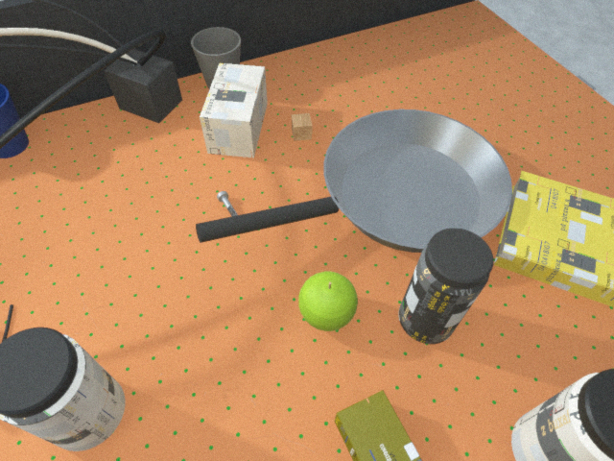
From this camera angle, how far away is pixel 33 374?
0.349 metres

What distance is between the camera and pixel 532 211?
57.5 cm

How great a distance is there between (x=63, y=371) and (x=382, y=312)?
0.323m

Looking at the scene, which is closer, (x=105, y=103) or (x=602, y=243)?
(x=602, y=243)

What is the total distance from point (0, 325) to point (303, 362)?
338mm

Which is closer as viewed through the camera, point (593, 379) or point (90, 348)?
point (593, 379)

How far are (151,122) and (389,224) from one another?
1.294ft

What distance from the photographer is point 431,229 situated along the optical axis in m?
0.591

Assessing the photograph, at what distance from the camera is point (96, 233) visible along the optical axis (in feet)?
1.915

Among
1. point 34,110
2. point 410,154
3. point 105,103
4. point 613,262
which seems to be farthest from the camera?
point 105,103

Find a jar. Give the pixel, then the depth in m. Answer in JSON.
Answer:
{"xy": [445, 284], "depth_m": 0.404}

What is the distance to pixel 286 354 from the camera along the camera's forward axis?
49.6 centimetres

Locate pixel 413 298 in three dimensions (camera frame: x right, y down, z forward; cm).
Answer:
(10.5, 6.7, 45.9)

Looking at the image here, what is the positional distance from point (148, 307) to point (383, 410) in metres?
0.281

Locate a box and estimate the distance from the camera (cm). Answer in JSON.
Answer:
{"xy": [234, 110], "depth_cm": 61.9}

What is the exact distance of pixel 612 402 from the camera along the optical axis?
0.334 metres

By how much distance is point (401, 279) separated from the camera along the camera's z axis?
553 millimetres

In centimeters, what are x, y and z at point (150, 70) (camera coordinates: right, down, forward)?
(-22.5, -22.9, 66.1)

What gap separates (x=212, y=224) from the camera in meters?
0.505
